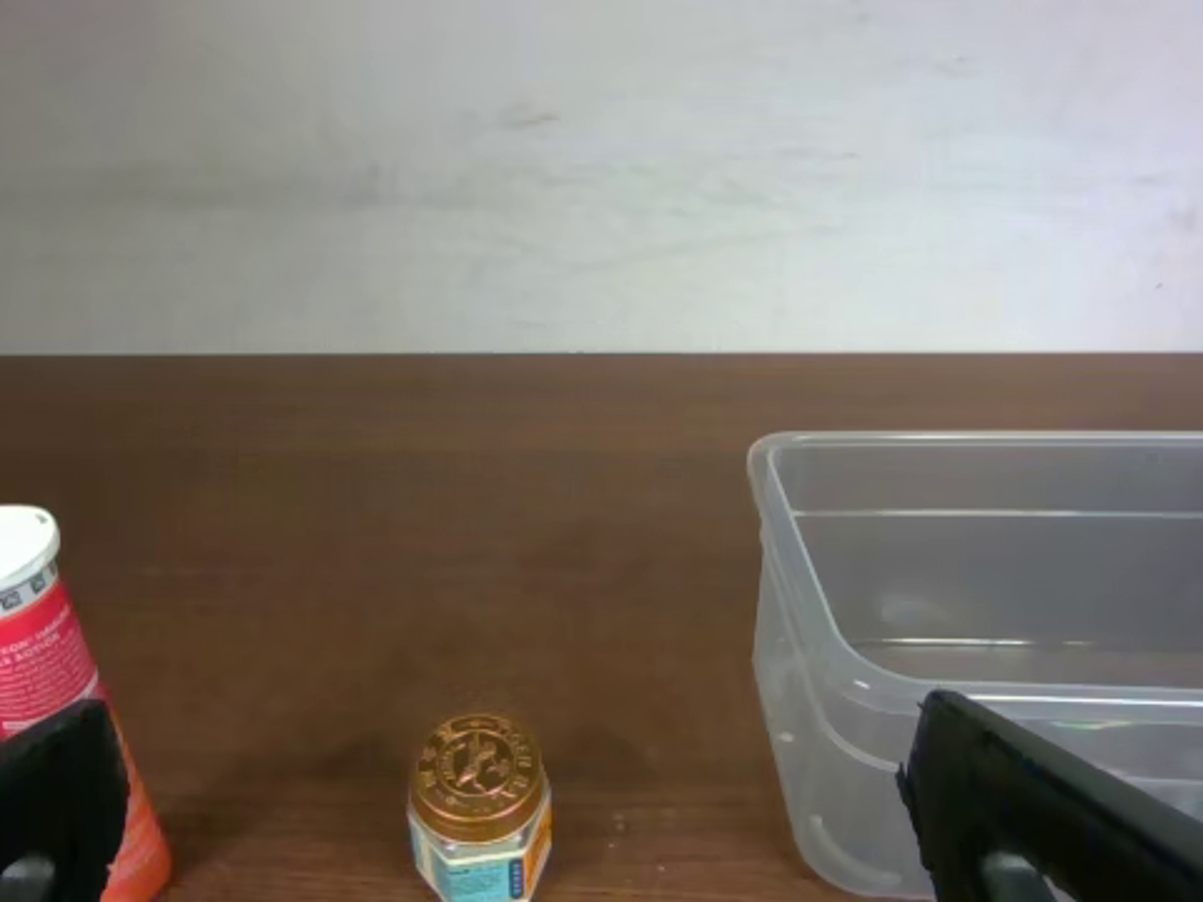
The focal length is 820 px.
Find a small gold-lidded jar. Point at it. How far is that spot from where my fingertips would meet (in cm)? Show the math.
Where the fingertips would meet: pixel (516, 740), depth ≈ 9.5 cm
Small gold-lidded jar: pixel (479, 785), depth ≈ 23.7 cm
Forward = object depth - fingertip depth = 23.7 - 9.5 = 14.2 cm
Right of the fingertips ≈ -1.2 cm
Down from the fingertips ≈ 6.4 cm
Straight-line distance = √(forward² + right² + down²) = √(14.2² + (-1.2)² + 6.4²) = 15.6 cm
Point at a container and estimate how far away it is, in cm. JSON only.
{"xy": [1068, 575], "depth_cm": 31.4}
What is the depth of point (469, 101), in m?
0.563
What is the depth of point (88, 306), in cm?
66.4
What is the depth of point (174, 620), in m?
0.382
